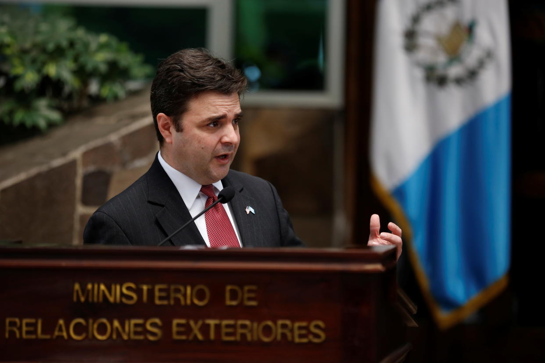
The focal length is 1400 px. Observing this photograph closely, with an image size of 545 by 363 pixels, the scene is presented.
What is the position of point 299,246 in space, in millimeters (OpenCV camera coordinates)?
(93, 226, 4875)

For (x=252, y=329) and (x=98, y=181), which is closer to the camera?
(x=252, y=329)

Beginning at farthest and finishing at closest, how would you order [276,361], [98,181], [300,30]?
1. [300,30]
2. [98,181]
3. [276,361]

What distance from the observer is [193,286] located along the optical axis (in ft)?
10.7

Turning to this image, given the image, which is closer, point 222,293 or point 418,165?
point 222,293

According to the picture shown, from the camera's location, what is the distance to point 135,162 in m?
8.21

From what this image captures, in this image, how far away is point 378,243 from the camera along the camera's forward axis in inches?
167

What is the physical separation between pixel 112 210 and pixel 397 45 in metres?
4.28

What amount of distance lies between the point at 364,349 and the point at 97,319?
24.6 inches

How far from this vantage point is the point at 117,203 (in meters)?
4.29

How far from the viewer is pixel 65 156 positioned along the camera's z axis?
25.9 feet

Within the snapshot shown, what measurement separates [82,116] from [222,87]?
4.91 metres

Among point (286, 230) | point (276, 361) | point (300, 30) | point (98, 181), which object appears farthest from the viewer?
point (300, 30)

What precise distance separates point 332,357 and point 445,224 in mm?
5056

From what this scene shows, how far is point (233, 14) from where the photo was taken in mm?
9937

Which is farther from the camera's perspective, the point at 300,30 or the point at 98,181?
the point at 300,30

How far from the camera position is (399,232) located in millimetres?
4266

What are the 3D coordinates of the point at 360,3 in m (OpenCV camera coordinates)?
(0.56, -1.13, 8.84)

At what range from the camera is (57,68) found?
28.5 ft

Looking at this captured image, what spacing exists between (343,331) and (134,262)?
52cm

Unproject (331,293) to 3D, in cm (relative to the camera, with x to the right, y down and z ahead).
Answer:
(14, 26, 321)

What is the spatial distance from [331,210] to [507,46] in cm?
192

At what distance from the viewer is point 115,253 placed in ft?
10.8
